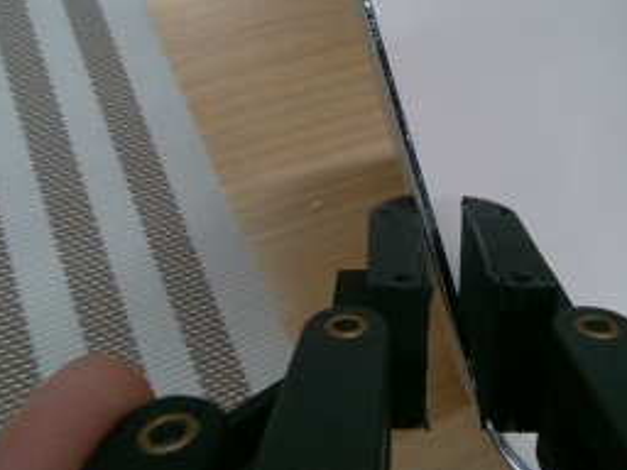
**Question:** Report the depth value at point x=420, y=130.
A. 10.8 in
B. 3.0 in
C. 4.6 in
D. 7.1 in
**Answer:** C.

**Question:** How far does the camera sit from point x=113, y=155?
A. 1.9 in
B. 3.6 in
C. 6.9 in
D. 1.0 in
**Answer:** C.

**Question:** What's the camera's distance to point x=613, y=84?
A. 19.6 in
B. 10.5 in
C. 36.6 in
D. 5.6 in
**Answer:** D.

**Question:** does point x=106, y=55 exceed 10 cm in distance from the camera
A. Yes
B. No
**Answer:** A.

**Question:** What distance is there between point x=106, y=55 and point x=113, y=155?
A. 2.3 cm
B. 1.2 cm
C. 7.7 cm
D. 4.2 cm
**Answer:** D.

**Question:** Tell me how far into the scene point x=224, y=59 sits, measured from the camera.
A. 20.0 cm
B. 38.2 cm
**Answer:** A.

